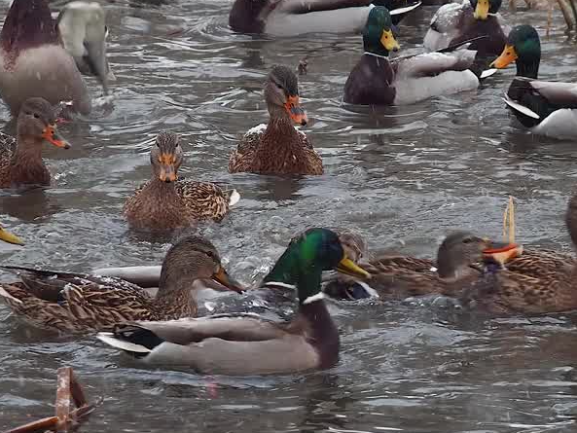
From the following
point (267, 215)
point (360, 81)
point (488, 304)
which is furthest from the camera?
point (360, 81)

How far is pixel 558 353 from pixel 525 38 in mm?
4517

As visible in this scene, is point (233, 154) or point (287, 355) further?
point (233, 154)

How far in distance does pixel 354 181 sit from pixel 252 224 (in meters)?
0.96

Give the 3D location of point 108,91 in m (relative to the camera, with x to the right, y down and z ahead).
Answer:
(-1.19, -0.82, 11.40)

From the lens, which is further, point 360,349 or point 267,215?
point 267,215

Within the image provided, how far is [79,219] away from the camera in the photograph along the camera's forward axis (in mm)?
8984

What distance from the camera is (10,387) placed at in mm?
6542

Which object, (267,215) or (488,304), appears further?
(267,215)

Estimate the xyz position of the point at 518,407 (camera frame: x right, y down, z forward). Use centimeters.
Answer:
(84, 70, 630)

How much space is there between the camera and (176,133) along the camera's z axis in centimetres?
1058

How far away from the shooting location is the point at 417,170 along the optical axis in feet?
32.2

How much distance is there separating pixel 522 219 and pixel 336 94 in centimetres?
301

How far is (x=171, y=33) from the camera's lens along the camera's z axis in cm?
1316

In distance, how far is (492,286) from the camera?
7.56 m

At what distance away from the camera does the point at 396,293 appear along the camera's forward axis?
25.4ft

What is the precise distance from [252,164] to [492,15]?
321 cm

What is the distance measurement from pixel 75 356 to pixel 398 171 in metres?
3.28

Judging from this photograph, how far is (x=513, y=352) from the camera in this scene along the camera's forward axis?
7017 millimetres

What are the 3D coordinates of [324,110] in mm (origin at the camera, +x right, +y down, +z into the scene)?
(237, -698, 11334)

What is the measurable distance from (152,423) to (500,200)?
11.6 ft

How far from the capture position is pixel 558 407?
629cm

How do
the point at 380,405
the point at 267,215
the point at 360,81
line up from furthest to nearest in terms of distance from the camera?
the point at 360,81 > the point at 267,215 > the point at 380,405
